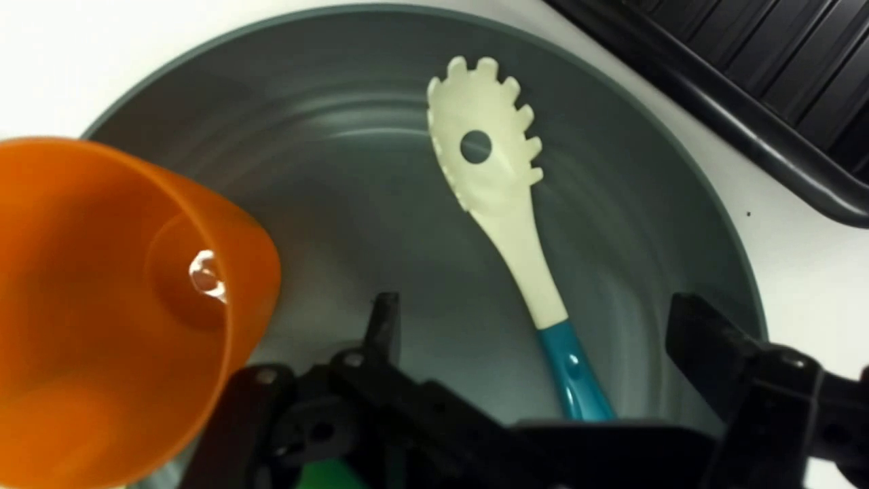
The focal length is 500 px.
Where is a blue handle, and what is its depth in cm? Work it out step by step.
Location: (584, 401)
Edges: (556, 383), (590, 367)
Size in pixels = √((590 − 556)² + (383 − 367)²) = 38 px
Physical size ≈ 1.4 cm
Depth = focal length × physical size / size in pixels = 500 × 1.4 / 38 = 18.4 cm
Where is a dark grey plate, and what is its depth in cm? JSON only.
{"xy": [279, 114], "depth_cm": 17.7}
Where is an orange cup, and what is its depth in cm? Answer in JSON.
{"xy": [125, 347], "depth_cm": 15.2}
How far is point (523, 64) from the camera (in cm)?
16.1
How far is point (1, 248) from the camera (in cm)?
11.8
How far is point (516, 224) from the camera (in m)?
0.180
